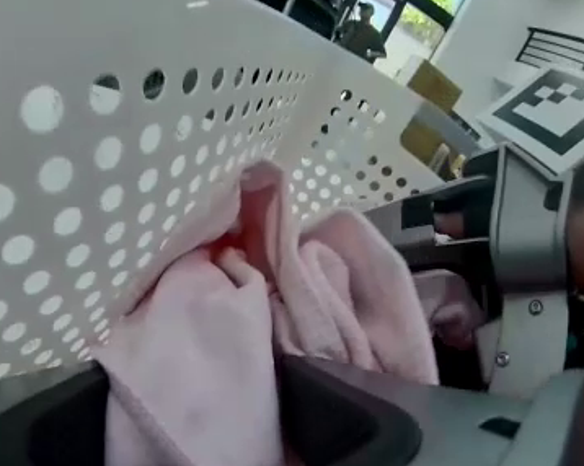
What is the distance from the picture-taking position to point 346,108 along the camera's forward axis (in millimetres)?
171

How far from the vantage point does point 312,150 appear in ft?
0.576

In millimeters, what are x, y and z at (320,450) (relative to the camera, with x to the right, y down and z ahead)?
(14, 69, 67)

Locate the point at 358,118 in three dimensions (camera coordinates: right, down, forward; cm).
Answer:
(5.0, -8.0, 17.4)

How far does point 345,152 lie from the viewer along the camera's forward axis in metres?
0.175

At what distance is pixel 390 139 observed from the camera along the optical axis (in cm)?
19.5

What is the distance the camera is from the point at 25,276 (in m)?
0.035

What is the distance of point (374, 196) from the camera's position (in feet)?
0.612

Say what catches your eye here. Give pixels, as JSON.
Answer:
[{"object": "basket wall", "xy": [17, 144]}]

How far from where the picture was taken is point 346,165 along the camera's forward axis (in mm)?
179

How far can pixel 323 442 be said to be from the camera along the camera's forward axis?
0.066m
